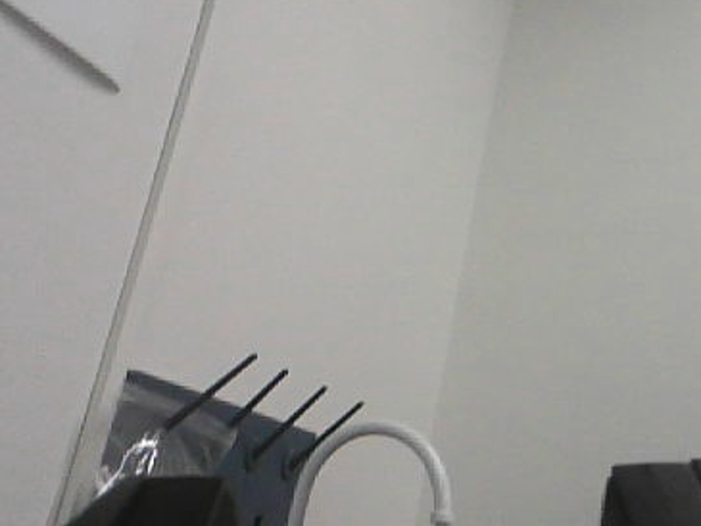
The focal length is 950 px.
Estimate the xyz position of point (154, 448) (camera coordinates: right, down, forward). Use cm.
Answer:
(-20.8, 20.0, 103.3)

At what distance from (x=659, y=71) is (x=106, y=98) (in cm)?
118.5

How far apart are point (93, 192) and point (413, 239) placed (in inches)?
29.84

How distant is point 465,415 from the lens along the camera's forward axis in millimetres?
1756

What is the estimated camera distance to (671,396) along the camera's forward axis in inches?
63.10

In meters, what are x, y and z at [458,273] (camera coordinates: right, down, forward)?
(0.209, 0.022, 1.827)

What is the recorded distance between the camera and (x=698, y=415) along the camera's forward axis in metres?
1.575

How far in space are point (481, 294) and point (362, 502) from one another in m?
0.486

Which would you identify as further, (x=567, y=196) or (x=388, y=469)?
(x=567, y=196)

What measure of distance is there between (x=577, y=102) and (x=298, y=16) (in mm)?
760

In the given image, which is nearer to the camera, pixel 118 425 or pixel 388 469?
pixel 118 425

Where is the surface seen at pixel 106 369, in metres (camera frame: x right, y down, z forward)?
(-0.254, 0.113, 1.020)

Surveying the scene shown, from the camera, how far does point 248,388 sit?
4.113 feet

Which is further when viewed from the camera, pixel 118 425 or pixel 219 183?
pixel 219 183

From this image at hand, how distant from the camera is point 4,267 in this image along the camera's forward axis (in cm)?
90.8

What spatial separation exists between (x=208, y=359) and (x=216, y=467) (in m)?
0.132

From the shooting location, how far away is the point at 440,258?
1.761 metres

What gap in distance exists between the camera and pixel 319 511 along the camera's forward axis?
1.440 m

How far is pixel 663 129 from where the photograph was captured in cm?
177.1

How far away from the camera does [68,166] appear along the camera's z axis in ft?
3.179

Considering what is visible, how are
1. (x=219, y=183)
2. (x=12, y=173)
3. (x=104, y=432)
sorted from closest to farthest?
(x=12, y=173) < (x=104, y=432) < (x=219, y=183)

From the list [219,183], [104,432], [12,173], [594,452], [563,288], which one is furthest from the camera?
[563,288]

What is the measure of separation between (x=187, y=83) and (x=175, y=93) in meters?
0.023
